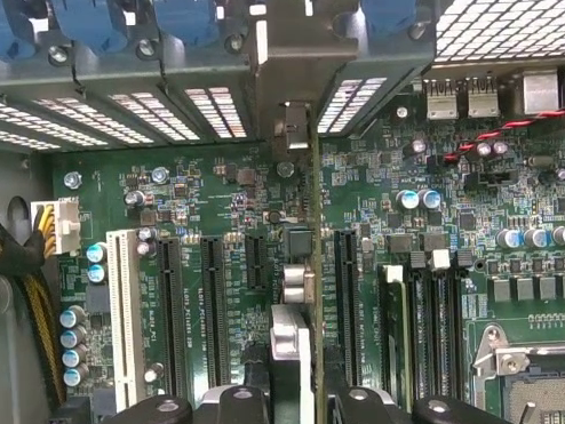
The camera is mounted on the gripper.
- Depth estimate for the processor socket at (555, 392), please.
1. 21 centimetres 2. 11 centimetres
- 1
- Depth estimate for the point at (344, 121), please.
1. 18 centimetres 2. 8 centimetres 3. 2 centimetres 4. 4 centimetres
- 1
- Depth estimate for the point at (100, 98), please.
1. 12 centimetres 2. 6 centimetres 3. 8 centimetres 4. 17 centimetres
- 1
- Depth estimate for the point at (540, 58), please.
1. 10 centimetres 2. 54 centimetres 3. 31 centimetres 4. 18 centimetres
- 4
